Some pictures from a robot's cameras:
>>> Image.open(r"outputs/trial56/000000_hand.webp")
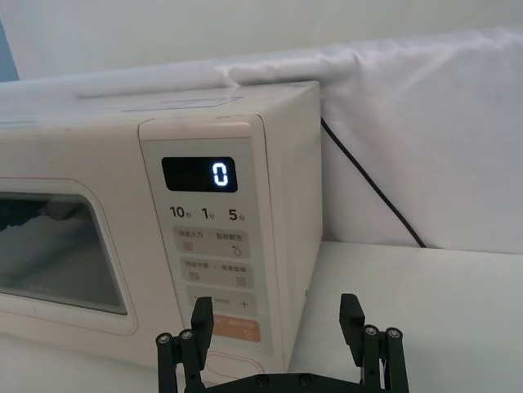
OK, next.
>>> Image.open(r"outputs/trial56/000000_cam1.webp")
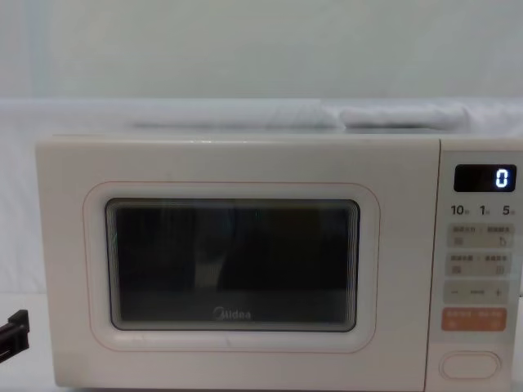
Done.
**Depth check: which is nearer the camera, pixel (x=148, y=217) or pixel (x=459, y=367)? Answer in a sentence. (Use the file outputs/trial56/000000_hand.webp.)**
The nearer one is pixel (x=148, y=217).

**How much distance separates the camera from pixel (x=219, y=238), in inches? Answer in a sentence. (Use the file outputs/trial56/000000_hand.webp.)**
The depth is 9.0 in.

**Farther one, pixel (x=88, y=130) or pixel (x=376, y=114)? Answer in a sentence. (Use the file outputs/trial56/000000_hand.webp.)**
My answer is pixel (x=376, y=114).

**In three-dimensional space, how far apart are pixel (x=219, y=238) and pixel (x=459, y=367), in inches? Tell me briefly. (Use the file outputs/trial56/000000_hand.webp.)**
Just about 10.6 in.

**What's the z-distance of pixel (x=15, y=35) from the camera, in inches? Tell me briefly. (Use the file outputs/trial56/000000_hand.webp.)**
Estimated at 29.7 in.

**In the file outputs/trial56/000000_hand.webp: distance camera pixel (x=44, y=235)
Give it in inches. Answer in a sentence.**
It's 11.8 in away.

